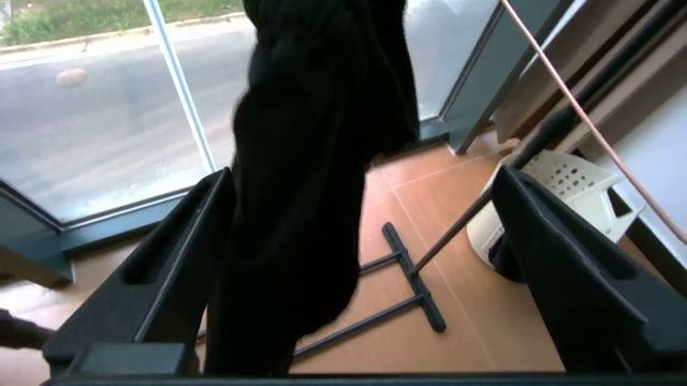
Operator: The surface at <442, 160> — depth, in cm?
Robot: approx. 149.0 centimeters
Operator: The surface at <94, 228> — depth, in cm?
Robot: approx. 116.5 centimeters
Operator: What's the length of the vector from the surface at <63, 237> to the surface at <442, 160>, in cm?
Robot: approx. 142.4 centimeters
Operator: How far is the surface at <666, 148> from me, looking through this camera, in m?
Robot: approx. 1.218 meters
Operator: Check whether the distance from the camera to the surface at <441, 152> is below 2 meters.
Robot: yes
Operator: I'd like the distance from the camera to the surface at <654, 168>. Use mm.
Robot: approx. 1276 millimeters
